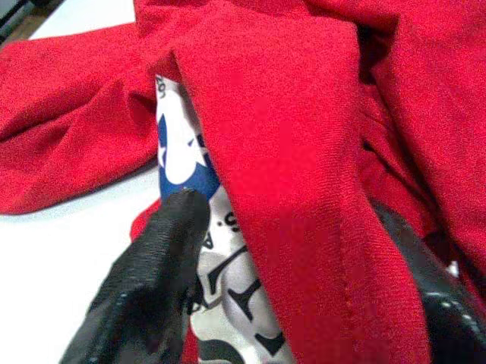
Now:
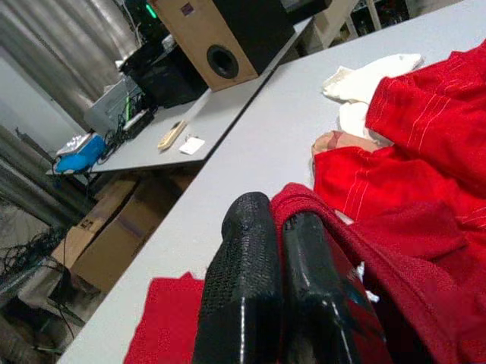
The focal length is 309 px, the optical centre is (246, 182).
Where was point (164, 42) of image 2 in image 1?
out of view
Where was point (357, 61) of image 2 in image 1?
out of view
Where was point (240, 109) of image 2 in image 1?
out of view
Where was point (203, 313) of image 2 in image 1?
on the gripper
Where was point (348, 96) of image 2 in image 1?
out of view
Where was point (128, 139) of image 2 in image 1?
out of view
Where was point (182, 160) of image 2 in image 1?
out of view
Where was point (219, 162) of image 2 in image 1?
out of view
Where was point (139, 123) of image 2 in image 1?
out of view
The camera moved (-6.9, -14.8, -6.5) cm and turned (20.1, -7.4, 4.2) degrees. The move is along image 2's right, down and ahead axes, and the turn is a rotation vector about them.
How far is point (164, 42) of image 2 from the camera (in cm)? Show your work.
Same point in image 1: out of view, so can't triangulate
Estimated depth ≈ 107.3 cm
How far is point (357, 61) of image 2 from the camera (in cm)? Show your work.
Same point in image 1: out of view, so can't triangulate
Estimated depth ≈ 64.5 cm
